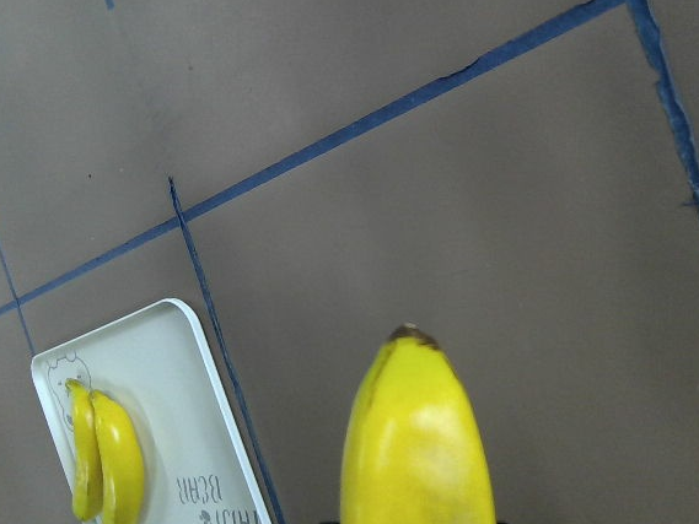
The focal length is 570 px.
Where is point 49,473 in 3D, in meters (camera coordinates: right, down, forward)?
(-0.428, 0.302, 0.826)

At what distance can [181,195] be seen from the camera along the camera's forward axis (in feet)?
1.707

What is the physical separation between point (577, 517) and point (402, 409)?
0.282 metres

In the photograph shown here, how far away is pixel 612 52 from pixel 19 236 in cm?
72.0

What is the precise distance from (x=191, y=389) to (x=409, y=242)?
306mm

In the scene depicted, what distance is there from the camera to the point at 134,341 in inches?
24.26

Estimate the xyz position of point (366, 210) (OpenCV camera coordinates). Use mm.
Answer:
(12, -36, 399)

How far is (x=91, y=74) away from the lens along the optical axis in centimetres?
56.6

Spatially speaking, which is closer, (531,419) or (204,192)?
(531,419)

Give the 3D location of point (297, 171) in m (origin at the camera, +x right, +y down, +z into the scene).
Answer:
(-0.039, -0.069, 0.430)

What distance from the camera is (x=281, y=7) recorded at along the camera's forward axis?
407mm

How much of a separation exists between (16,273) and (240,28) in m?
0.521

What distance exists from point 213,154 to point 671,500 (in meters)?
0.407

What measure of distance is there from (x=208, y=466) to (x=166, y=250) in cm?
22.2

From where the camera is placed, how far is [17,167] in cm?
69.9

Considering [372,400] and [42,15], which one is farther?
[42,15]

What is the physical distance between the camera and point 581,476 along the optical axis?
344mm

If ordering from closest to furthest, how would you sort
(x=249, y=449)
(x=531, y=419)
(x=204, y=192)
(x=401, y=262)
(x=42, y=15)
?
(x=531, y=419) < (x=401, y=262) < (x=204, y=192) < (x=249, y=449) < (x=42, y=15)

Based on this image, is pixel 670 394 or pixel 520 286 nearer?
pixel 670 394

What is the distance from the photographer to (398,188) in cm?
38.0

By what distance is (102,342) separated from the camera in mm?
659

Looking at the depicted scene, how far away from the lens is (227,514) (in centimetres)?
57.6

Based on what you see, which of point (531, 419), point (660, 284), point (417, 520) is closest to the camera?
point (417, 520)
